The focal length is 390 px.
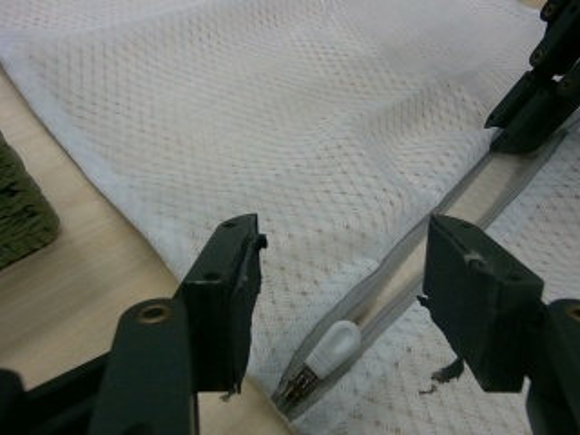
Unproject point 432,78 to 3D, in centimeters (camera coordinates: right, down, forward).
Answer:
(9.5, -9.2, 25.7)

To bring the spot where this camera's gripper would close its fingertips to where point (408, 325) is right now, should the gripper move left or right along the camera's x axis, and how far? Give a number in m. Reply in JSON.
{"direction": "right", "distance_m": 0.031}

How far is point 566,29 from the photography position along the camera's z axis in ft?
0.601

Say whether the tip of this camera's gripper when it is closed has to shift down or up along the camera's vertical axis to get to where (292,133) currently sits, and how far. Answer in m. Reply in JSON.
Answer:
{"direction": "up", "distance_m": 0.054}

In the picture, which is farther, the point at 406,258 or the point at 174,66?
the point at 174,66

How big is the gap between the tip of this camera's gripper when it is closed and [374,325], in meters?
0.055

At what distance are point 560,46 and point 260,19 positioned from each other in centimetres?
19.3

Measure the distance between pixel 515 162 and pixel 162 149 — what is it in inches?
7.66

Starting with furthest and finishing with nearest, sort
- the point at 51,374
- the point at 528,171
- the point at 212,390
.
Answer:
1. the point at 528,171
2. the point at 51,374
3. the point at 212,390

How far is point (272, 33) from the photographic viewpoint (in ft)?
0.897

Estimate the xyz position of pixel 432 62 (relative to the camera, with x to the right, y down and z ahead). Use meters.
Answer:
(0.100, -0.109, 0.271)

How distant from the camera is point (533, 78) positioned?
0.668ft

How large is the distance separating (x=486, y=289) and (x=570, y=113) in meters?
0.178

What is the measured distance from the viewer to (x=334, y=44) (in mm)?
272

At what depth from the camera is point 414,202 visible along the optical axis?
0.191m

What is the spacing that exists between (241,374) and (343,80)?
0.210m

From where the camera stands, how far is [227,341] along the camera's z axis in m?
0.074

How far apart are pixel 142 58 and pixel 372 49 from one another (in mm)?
152

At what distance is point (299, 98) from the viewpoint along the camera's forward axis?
0.770 feet

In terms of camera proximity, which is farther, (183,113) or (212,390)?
(183,113)

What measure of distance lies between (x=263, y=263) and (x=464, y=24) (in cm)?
28.1

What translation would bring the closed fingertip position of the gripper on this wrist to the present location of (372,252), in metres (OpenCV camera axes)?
(0.020, 0.008, 0.057)

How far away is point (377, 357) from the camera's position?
144mm

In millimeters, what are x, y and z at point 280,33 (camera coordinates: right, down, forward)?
(-7, -128, 274)

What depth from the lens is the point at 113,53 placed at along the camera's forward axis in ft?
0.800

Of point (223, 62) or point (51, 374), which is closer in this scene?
point (51, 374)

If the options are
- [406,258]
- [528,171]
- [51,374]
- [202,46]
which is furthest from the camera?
[202,46]
